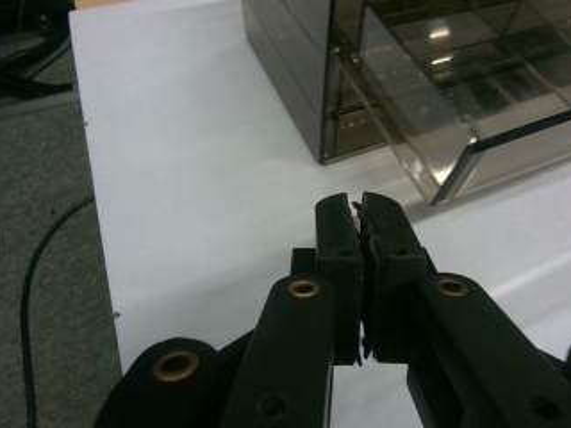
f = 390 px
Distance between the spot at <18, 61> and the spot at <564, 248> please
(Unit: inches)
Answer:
58.6 in
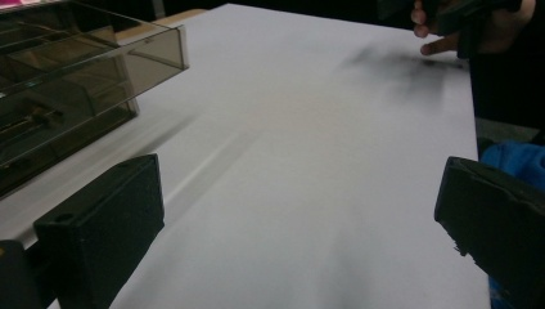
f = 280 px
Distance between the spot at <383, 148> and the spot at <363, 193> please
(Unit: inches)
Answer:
2.4 in
